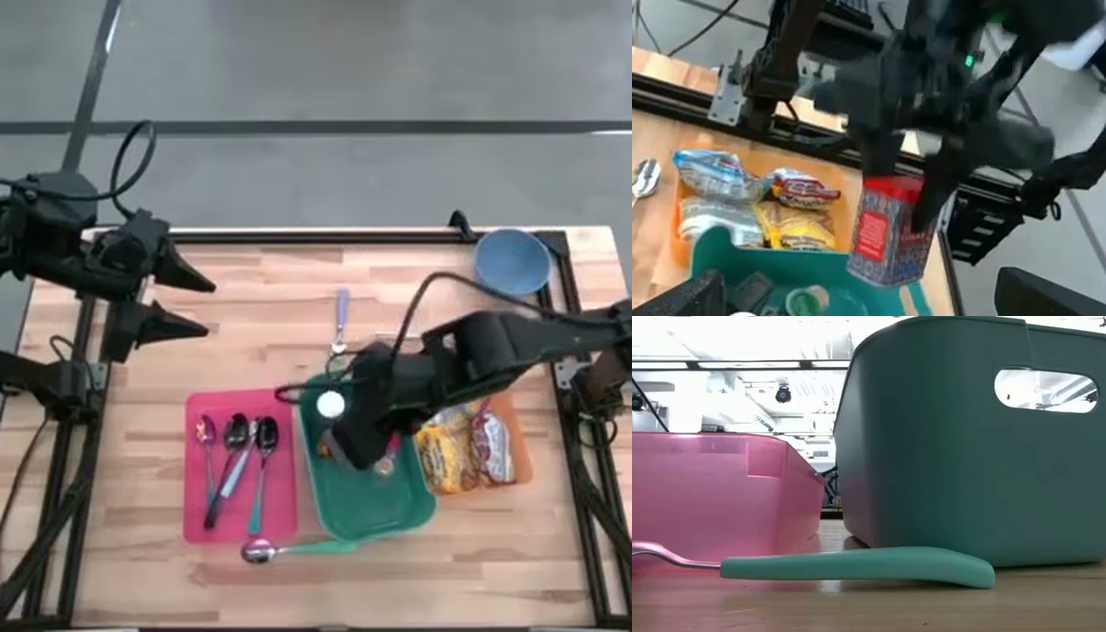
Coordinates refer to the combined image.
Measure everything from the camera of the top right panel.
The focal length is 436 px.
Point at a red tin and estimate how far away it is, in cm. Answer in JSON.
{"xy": [889, 237], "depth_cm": 33.8}
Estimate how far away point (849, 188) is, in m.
0.791
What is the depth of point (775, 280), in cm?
58.8
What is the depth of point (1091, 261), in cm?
249.7
